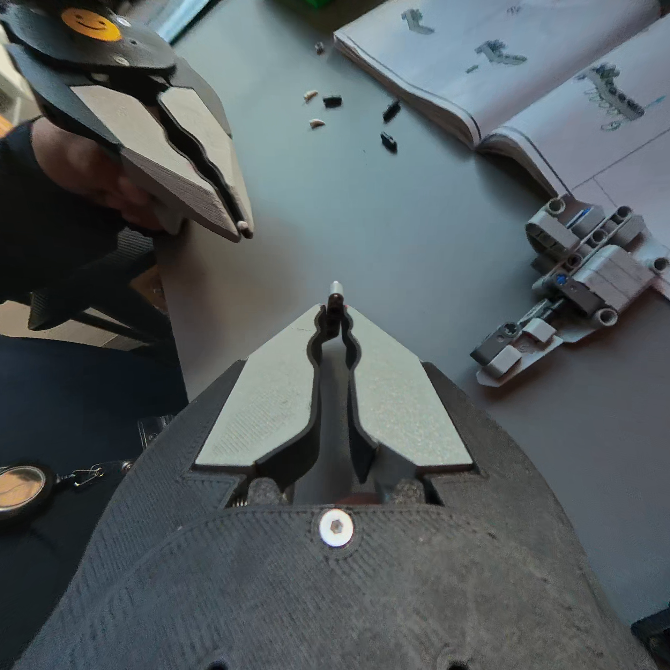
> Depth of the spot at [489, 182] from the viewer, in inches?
Looking through the camera, the spot at [489, 182] is about 7 inches away.
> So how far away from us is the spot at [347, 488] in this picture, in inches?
The distance from the camera to the spot at [347, 488] is 5 inches.
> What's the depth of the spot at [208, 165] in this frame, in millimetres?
The range from the camera to the spot at [208, 165] is 152 millimetres.
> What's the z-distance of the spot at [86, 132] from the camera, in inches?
From where the picture was taken, the spot at [86, 132] is about 5 inches away.
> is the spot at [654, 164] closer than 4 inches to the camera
no
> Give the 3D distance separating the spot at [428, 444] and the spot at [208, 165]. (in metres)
The straight-line distance between the spot at [428, 444] and the spot at [208, 165] is 0.17 metres.
